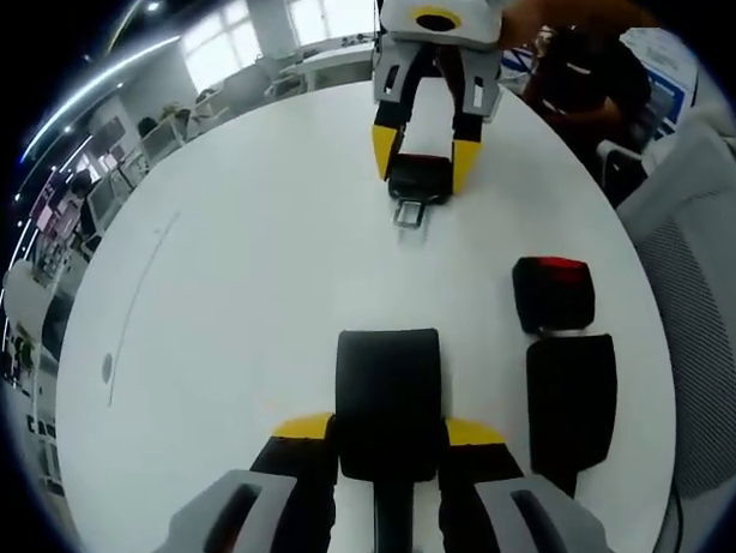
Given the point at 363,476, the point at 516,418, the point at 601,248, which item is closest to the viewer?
the point at 363,476

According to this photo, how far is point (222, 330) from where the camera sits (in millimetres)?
167

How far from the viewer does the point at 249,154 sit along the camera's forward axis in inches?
13.12

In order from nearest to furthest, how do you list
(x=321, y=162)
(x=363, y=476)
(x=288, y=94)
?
(x=363, y=476) < (x=321, y=162) < (x=288, y=94)

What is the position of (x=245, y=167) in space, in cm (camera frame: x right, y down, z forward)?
(-17.6, -15.7, 30.8)

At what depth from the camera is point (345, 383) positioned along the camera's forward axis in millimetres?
104

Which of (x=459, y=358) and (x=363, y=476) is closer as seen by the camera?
(x=363, y=476)

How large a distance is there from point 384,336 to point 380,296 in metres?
0.047

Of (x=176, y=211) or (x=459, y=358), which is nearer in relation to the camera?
(x=459, y=358)

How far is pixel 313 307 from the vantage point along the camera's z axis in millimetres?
163

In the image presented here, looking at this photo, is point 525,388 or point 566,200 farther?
point 566,200

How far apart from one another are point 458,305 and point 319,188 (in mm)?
170

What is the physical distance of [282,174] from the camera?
0.878 ft

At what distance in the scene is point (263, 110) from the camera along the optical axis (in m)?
0.500

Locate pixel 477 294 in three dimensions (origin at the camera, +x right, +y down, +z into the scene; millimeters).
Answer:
(68, 11, 148)

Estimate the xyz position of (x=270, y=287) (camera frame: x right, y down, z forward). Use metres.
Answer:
(-0.073, 0.007, 0.179)

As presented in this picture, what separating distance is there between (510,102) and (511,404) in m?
0.494

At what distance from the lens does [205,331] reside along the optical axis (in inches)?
6.68

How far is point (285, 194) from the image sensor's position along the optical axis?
242mm

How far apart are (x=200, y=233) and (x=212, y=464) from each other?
0.769 ft

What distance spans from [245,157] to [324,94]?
0.935 ft

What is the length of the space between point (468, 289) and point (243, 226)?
21.0 cm

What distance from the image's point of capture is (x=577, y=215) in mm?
170
